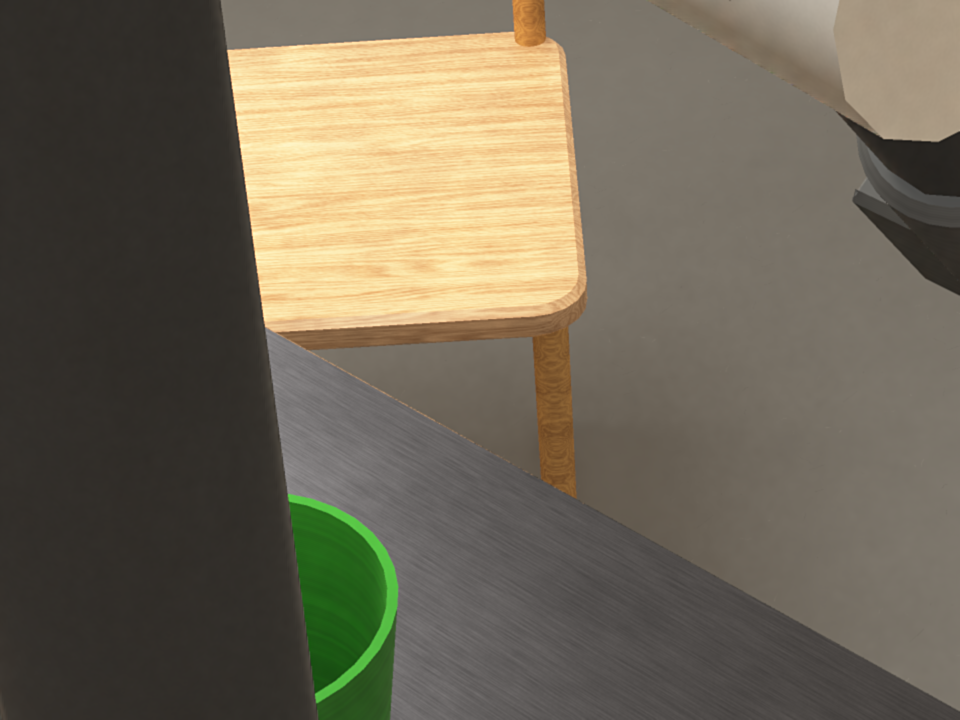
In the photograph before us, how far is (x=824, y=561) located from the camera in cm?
204.8

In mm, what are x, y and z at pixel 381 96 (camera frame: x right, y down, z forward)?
(-85, -228, 1875)

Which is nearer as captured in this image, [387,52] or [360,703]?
[360,703]

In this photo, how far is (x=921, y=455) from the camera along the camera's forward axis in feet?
7.074

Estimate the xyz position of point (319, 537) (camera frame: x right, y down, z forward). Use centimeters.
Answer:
(-4.6, 5.1, 62.2)

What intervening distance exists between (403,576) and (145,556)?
430 millimetres

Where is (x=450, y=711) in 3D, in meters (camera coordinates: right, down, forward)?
(-0.009, 0.112, 0.692)

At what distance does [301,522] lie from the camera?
62.2 centimetres

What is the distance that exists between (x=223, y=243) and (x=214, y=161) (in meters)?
0.013

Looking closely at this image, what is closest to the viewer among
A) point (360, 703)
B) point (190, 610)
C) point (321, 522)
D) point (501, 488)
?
point (190, 610)

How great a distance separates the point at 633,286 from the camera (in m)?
2.405

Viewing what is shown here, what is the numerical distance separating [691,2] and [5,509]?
156mm

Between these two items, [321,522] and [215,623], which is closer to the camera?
[215,623]

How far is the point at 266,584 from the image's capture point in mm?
337

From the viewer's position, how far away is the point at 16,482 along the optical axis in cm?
30.6

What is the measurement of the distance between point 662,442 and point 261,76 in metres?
0.578

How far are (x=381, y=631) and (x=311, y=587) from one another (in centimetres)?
6.1

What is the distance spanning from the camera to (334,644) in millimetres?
640

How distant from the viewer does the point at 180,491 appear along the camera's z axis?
31.1 cm

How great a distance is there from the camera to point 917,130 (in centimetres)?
37.9

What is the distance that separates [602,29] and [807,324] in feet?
2.227

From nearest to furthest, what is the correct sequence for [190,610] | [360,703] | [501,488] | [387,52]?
1. [190,610]
2. [360,703]
3. [501,488]
4. [387,52]

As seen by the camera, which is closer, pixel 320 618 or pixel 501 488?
pixel 320 618
